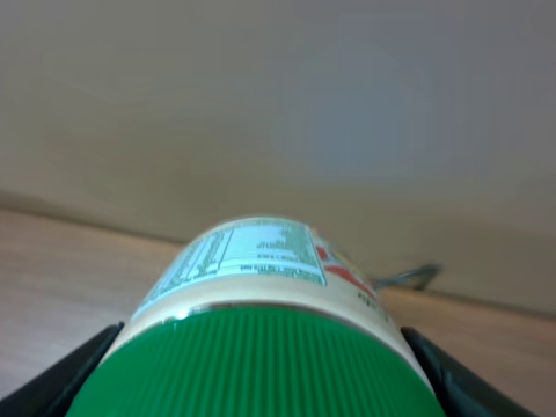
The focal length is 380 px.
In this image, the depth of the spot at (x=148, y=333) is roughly 2.6 inches.
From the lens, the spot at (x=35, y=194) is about 19.4 inches away.
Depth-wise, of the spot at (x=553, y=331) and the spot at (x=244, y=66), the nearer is the spot at (x=244, y=66).
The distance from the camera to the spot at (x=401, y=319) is 14.8 inches.
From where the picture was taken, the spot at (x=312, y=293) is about 2.8 inches away.
